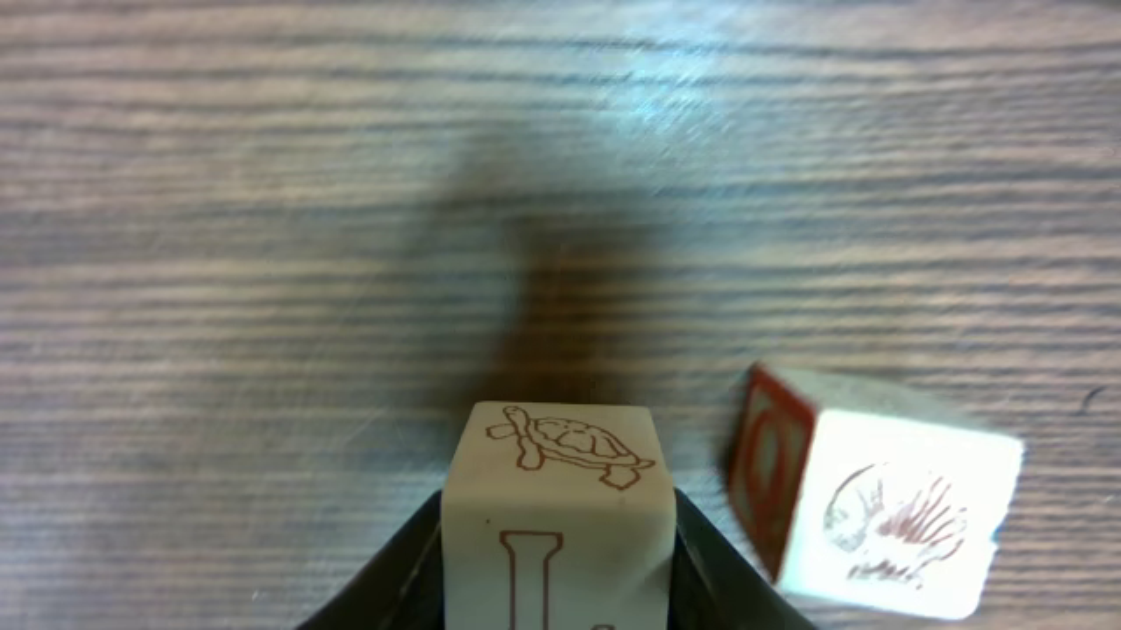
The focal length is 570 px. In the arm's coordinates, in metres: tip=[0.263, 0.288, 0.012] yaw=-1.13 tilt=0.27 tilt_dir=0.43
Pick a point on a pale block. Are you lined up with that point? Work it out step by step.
Pale block: at (557, 510)
Going straight down, the gripper lands at: (554, 520)
Error right in the image ≈ 0.000 m
Error up in the image ≈ 0.012 m
Image right, in the arm's axes = (cos(yaw), sin(yaw)) = (cos(-1.13), sin(-1.13)) = (0.427, -0.904)
Image up, in the arm's axes = (-sin(yaw), cos(yaw)) = (0.904, 0.427)
Move = error right * image right + error up * image up = 0.000 * (0.427, -0.904) + 0.012 * (0.904, 0.427) = (0.011, 0.005) m
Goal = tip + move = (0.263, 0.288) + (0.011, 0.005) = (0.274, 0.293) m
Distance to move = sqrt(0.011^2 + 0.005^2) = 0.012 m
Lined up (within 0.02 m)? 0.012 < 0.02, so yes
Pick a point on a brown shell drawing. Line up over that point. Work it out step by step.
Brown shell drawing: at (897, 524)
Going straight down, the gripper lands at: (554, 520)
Error right in the image ≈ 0.050 m
Error up in the image ≈ 0.006 m
Image right, in the arm's axes = (cos(yaw), sin(yaw)) = (cos(-1.13), sin(-1.13)) = (0.427, -0.904)
Image up, in the arm's axes = (-sin(yaw), cos(yaw)) = (0.904, 0.427)
Move = error right * image right + error up * image up = 0.050 * (0.427, -0.904) + 0.006 * (0.904, 0.427) = (0.027, -0.043) m
Goal = tip + move = (0.263, 0.288) + (0.027, -0.043) = (0.290, 0.245) m
Distance to move = sqrt(0.027^2 + (-0.043)^2) = 0.051 m
Already lined up (within 0.02 m)? 0.051 >= 0.02, so no
